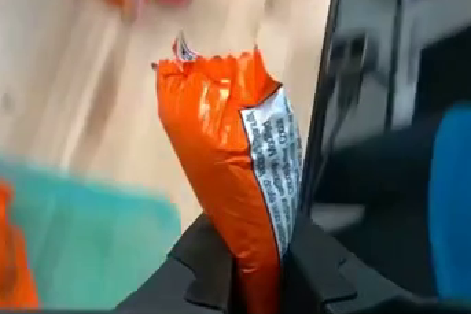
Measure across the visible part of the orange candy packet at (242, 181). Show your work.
True size ≈ 2.0 cm
Edge pixels: (199, 201), (301, 155)
Size in pixels = √((301 - 199)² + (201 - 155)²) = 112 px
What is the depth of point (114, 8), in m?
0.331
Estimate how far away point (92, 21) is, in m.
0.318
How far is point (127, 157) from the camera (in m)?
0.323
